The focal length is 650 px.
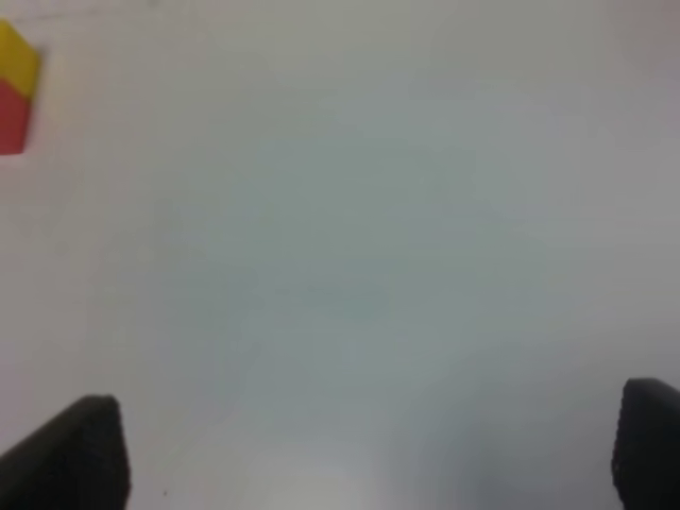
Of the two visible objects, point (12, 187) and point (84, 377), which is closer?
point (84, 377)

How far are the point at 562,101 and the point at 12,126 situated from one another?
13.49 inches

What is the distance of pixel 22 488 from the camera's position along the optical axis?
8.7cm

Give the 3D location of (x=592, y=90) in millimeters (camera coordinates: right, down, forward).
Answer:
(149, -98, 388)

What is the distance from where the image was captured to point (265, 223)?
15.13 inches

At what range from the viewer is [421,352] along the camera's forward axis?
1.122 ft

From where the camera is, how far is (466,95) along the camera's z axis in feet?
1.310

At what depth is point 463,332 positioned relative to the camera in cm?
34.3

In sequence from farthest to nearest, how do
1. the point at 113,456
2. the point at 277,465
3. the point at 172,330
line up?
1. the point at 172,330
2. the point at 277,465
3. the point at 113,456

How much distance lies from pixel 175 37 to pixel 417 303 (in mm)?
253

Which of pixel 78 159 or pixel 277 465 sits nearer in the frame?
pixel 277 465

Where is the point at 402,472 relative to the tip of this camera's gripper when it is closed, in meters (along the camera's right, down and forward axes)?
(0.027, 0.076, 0.200)

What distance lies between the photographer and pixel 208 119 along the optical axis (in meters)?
0.419

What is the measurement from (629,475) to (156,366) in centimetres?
28.9

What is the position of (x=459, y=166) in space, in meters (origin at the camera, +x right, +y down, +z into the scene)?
(0.069, -0.053, 0.381)

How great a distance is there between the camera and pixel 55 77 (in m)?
0.449

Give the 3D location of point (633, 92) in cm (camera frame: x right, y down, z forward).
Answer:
(17.1, -9.6, 38.4)

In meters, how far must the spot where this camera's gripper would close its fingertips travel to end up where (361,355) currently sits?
0.227

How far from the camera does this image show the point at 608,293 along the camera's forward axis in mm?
340

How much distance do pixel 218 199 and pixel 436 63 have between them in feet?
0.530

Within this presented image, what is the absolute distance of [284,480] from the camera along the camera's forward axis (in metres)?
0.326

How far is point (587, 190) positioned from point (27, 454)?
0.332 metres

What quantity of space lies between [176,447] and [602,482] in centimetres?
21.1

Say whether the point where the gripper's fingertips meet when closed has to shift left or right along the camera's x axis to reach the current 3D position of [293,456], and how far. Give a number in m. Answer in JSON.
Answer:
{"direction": "left", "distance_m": 0.027}

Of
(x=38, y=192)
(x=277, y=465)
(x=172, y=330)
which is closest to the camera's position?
(x=277, y=465)

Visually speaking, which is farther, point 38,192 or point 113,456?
point 38,192

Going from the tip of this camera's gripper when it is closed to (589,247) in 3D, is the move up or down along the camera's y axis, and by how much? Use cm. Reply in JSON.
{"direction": "up", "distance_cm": 3.5}
